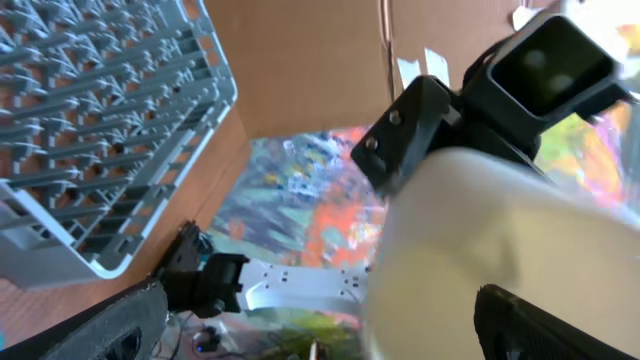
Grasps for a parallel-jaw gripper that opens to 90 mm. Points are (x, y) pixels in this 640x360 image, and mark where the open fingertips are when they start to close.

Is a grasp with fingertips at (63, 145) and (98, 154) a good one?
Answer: No

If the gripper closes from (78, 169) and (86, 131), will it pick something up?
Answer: Yes

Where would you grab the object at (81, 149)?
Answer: [[75, 167], [87, 133]]

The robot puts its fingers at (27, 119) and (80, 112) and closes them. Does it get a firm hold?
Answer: No

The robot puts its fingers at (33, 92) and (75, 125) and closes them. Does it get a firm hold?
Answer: Yes

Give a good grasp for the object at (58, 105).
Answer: [[45, 93], [62, 137]]

